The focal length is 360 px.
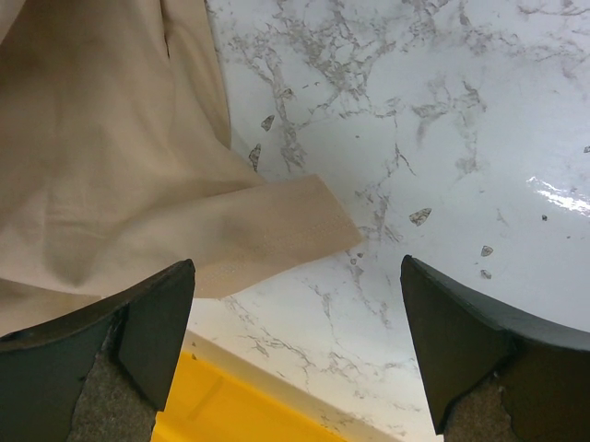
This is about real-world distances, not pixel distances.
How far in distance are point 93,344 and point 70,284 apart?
0.153 m

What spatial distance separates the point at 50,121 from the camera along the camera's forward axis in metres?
0.212

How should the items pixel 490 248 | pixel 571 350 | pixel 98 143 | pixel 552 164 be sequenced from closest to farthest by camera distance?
1. pixel 571 350
2. pixel 552 164
3. pixel 490 248
4. pixel 98 143

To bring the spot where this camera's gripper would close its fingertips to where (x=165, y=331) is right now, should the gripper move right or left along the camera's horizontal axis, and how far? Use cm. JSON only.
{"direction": "left", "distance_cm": 4.3}

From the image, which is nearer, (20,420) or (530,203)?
(20,420)

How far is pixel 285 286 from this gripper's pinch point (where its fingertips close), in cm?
7.4

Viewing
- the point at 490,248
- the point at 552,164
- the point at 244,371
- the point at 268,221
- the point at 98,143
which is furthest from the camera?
the point at 244,371

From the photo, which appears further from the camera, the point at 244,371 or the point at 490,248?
the point at 244,371

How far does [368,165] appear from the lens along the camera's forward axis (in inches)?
6.90

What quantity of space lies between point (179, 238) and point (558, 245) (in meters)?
0.183

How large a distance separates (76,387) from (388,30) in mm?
162

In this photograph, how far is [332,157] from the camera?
0.181 metres

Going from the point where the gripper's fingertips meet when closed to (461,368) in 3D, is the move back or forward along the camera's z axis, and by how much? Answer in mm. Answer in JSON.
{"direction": "back", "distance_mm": 55}

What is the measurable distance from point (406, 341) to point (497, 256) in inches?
2.71

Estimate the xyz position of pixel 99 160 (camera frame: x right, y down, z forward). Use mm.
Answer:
(-122, -38, 218)

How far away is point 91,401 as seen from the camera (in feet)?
0.254

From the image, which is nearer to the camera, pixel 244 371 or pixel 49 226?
pixel 49 226

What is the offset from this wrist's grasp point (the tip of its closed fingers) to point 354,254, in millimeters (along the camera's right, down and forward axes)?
(31, -1, 45)

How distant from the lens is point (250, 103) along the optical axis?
0.619 ft

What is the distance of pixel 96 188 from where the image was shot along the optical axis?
22.0 centimetres

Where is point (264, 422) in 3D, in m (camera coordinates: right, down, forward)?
(-0.024, 0.133, 0.239)

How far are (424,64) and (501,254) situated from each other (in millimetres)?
91

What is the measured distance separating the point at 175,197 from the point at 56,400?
0.530 ft

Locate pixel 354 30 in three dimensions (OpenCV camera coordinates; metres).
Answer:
(0.024, -0.084, 0.157)

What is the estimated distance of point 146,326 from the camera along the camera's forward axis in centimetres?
10.4

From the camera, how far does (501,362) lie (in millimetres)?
76

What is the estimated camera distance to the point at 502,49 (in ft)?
0.455
